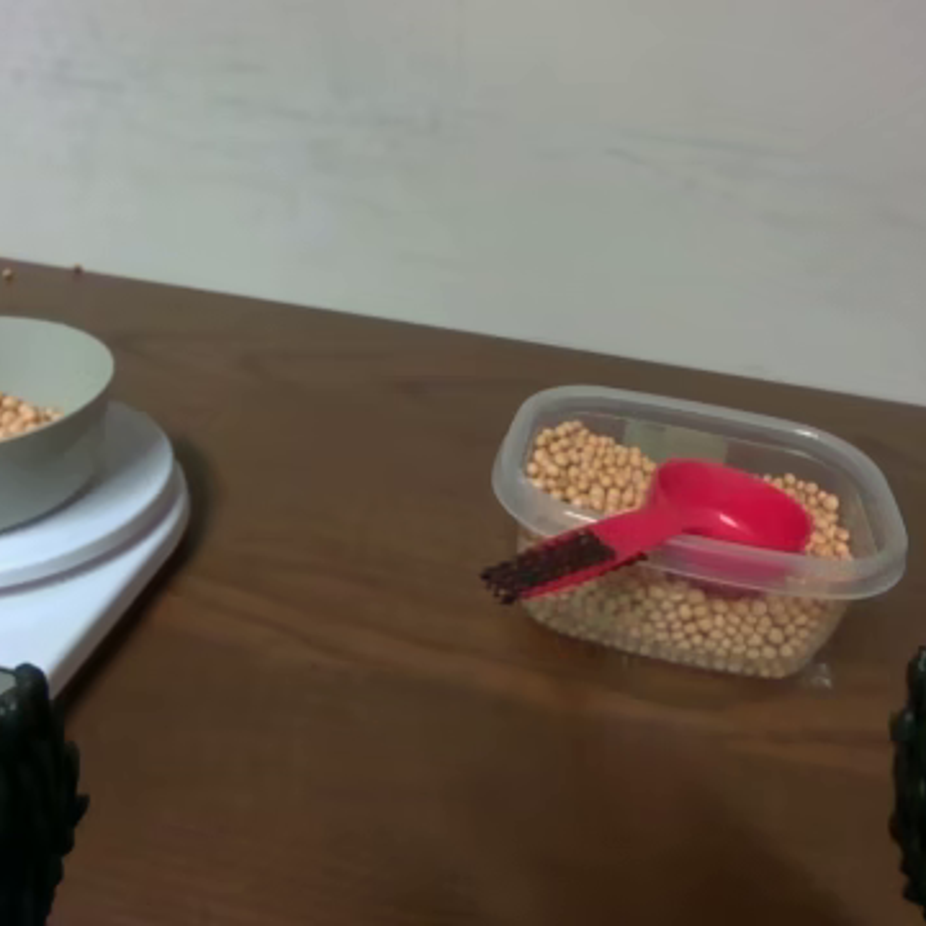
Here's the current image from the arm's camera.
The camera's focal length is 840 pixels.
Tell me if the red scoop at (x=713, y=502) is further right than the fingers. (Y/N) Y.
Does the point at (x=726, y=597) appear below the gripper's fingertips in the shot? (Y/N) N.
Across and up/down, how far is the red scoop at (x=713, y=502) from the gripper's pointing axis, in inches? Go 3.9in right and 3.4in down.
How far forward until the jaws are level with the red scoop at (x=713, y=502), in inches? 9.1in more.
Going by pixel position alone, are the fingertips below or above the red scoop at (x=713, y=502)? The fingertips appear below the red scoop at (x=713, y=502) in the shot.
